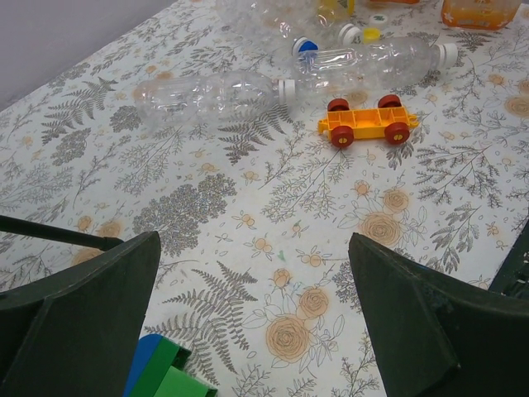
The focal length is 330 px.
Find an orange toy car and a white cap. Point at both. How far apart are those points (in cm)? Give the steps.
Orange toy car: pixel (390, 121), depth ≈ 39.4 cm
White cap: pixel (449, 53), depth ≈ 41.1 cm
Offset across the image ≈ 12.5 cm
Depth offset = 41.1 - 39.4 = 1.7 cm
Distance = √(offset across the image² + depth offset²) = √(12.5² + 1.7²) = 12.6 cm
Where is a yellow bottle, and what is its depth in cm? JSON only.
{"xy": [469, 14], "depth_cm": 46.8}
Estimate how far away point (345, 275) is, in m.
0.321
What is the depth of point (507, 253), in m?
0.312
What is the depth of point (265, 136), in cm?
43.2
